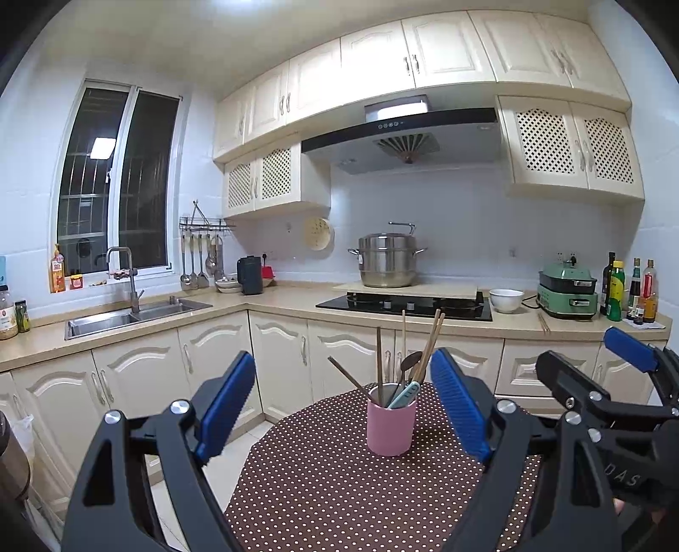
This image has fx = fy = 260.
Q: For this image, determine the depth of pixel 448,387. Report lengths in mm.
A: 96 mm
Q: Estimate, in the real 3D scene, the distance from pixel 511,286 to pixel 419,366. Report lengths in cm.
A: 110.8 cm
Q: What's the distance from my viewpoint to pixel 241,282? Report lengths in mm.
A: 1514 mm
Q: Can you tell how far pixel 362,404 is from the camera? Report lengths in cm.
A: 53.9 cm
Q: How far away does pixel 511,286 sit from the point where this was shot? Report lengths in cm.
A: 117.0 cm
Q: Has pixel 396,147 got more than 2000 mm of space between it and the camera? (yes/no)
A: no
